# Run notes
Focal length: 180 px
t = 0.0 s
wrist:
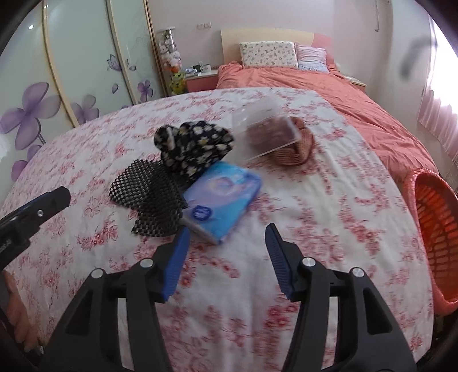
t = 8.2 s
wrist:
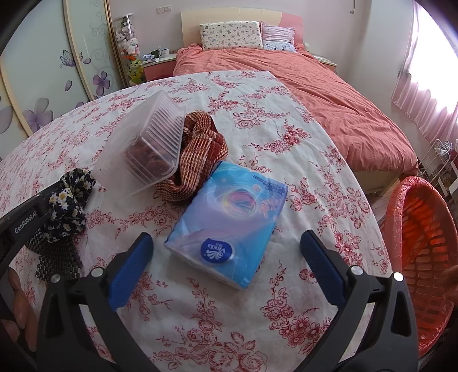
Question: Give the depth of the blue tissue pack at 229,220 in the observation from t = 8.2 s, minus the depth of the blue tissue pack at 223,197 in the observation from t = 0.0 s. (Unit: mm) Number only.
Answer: -49

